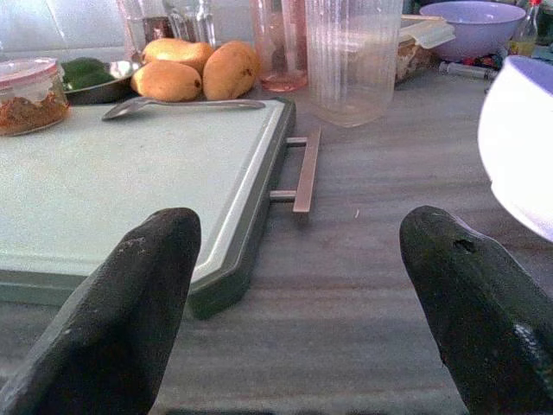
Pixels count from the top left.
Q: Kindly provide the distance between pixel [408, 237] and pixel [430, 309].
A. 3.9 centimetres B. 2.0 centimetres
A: B
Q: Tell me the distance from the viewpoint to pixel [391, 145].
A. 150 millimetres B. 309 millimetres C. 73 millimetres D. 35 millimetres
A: B
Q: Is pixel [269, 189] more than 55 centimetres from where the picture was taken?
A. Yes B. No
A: B
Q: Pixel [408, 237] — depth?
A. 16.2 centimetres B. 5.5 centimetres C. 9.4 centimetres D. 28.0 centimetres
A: C
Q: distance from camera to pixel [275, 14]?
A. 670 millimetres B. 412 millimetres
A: B
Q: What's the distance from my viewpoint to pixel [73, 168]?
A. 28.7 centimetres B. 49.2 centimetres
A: A
